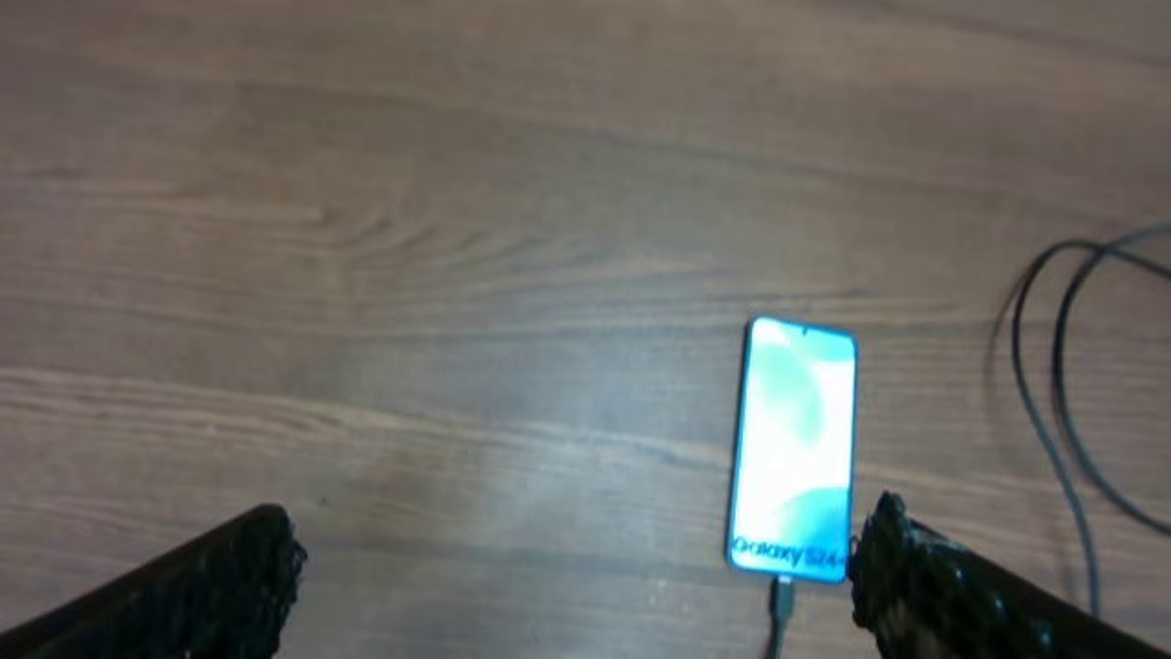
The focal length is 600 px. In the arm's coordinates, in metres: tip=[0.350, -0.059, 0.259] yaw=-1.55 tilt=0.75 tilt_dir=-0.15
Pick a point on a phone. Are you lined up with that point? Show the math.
Phone: at (798, 390)
Going straight down, the gripper lands at: (513, 511)
Offset right in the image ≈ 0.178 m
Offset up in the image ≈ 0.075 m
Image right, in the arm's axes = (cos(yaw), sin(yaw)) = (cos(-1.55), sin(-1.55)) = (0.021, -1.000)
Image up, in the arm's axes = (-sin(yaw), cos(yaw)) = (1.000, 0.021)
Move = offset right × image right + offset up × image up = 0.178 × (0.021, -1.000) + 0.075 × (1.000, 0.021) = (0.079, -0.176) m
Goal = tip + move = (0.350, -0.059) + (0.079, -0.176) = (0.429, -0.235) m
Distance to move = √(0.079² + (-0.176)²) = 0.193 m
Lined up (within 0.02 m)? 0.193 ≥ 0.02, so no
